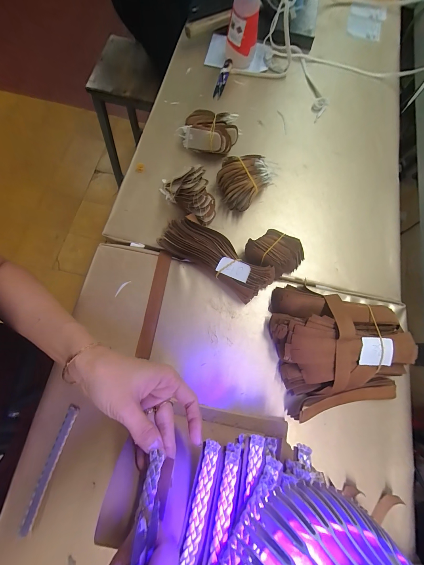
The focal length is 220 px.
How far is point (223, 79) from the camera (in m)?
0.471
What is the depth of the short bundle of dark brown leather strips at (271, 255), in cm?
36.0
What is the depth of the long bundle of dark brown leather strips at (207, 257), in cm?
35.4
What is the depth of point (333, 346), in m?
0.283
